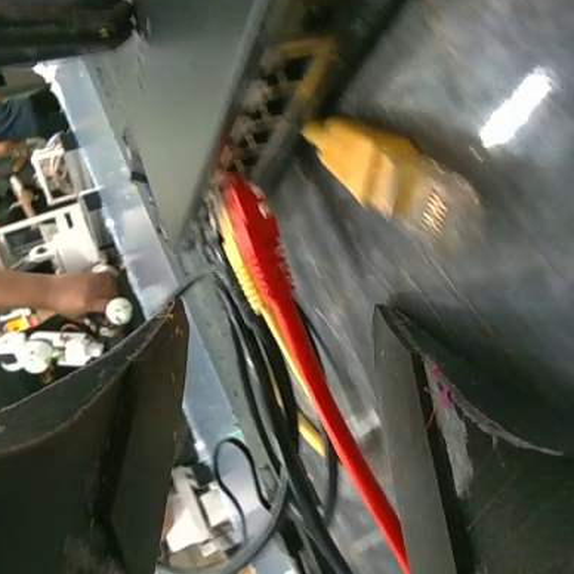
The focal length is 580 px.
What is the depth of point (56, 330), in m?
0.960
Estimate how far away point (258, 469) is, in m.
0.371
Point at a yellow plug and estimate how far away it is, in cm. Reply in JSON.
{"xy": [385, 172], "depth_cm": 10.8}
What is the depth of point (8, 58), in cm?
15.3
